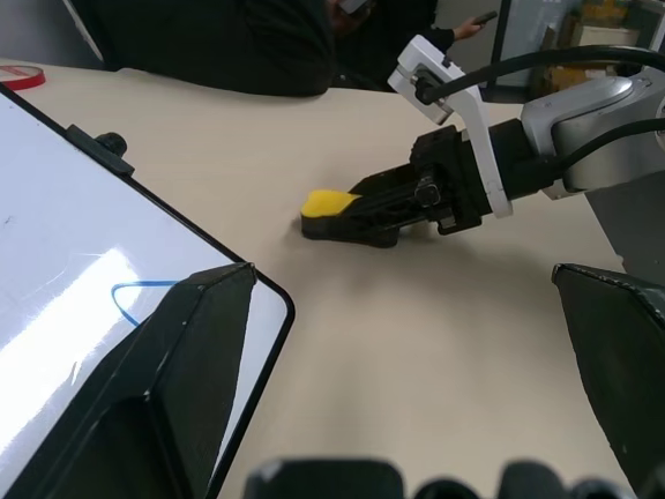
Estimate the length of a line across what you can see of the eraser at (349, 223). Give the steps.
True size: about 3.5 cm
Edges: (348, 241), (353, 194)
Size in the image = sqrt((353 - 348)^2 + (241 - 194)^2) = 47 px
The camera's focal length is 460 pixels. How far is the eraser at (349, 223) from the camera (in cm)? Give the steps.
Distance = focal length * true size / size in the image = 460 * 3.5 / 47 = 34.3 cm
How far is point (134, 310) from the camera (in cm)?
16.8
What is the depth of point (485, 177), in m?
0.266
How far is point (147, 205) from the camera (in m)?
0.206
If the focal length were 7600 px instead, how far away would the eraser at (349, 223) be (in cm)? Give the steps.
Distance = focal length * true size / size in the image = 7600 * 3.5 / 47 = 566.0 cm
